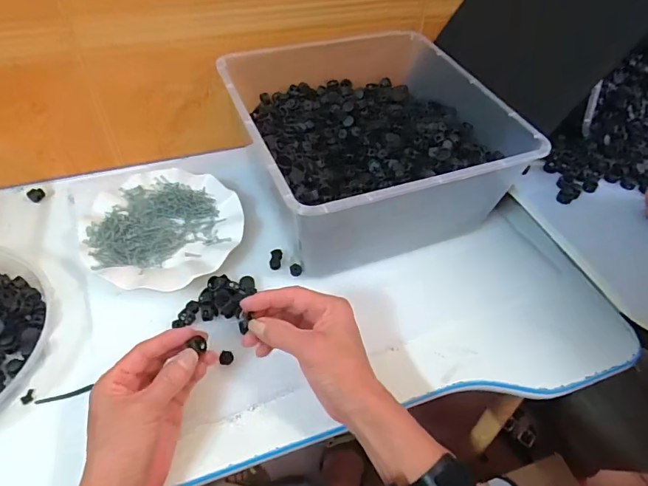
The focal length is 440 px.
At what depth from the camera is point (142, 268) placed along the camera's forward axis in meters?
0.50

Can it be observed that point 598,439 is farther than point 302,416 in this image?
Yes

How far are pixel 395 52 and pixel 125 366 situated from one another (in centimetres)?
54.0

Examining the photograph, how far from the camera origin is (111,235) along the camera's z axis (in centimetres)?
50.5

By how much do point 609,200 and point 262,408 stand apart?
0.49 m

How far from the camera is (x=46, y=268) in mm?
511

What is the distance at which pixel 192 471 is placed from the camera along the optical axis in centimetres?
37.5

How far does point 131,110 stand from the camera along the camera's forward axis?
57.8cm

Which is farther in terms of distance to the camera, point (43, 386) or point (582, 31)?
point (582, 31)

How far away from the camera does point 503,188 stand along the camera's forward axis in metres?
0.52

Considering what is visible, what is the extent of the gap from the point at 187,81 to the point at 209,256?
0.816 feet

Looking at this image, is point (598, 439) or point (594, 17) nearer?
point (594, 17)

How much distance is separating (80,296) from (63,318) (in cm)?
3.0

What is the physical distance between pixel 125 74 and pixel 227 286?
0.30m

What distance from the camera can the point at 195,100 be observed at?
60.1cm

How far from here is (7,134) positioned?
554 mm

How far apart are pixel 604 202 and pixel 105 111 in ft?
2.14

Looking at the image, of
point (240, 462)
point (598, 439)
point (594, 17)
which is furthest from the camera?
point (598, 439)

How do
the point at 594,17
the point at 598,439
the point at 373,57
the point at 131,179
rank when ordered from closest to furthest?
the point at 594,17, the point at 131,179, the point at 373,57, the point at 598,439

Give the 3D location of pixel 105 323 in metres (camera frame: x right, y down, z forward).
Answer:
(-0.233, 0.086, 0.465)

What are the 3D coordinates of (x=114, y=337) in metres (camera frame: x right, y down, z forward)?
(-0.218, 0.099, 0.456)

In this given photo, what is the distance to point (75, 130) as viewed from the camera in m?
0.58

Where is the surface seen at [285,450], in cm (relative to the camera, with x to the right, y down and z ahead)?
(-3.4, 18.7, 39.5)
